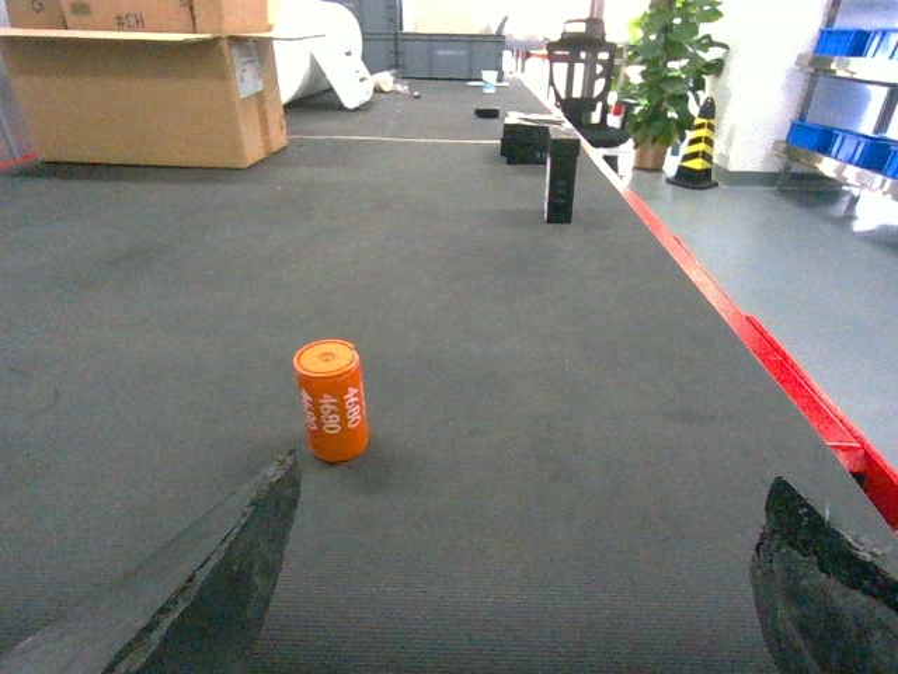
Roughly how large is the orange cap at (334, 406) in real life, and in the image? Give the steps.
Actual size ≈ 9.0 cm
Edges: (322, 340), (345, 460)
Size in the image = √((345 - 322)² + (460 - 340)²) = 122 px
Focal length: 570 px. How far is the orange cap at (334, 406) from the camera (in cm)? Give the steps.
Depth = focal length · actual size / size in the image = 570 · 9.0 / 122 = 42.0 cm
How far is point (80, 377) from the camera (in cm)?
50.9
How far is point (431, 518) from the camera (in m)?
0.38
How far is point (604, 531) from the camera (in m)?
0.37
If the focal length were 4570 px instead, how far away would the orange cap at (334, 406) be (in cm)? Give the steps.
Depth = focal length · actual size / size in the image = 4570 · 9.0 / 122 = 337.1 cm
